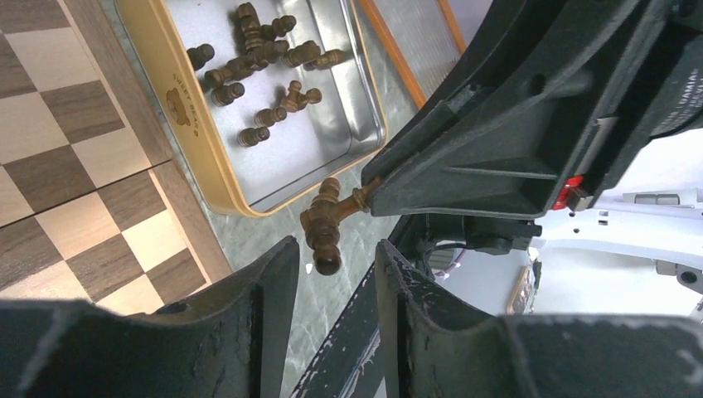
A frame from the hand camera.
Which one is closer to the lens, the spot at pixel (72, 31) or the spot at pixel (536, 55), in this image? spot at pixel (536, 55)
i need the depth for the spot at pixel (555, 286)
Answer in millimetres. 1091
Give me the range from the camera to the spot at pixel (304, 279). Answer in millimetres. 356
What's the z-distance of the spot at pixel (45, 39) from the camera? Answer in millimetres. 192
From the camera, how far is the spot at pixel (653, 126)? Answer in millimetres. 134
